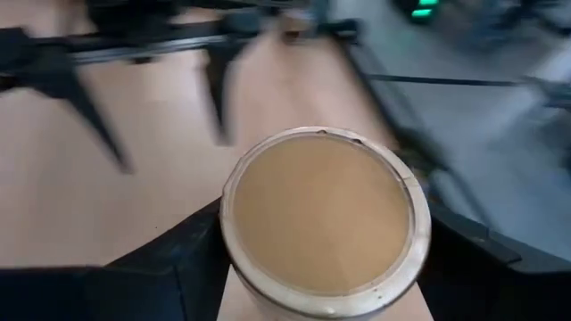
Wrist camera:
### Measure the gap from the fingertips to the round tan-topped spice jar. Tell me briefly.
2.8 cm, roughly.

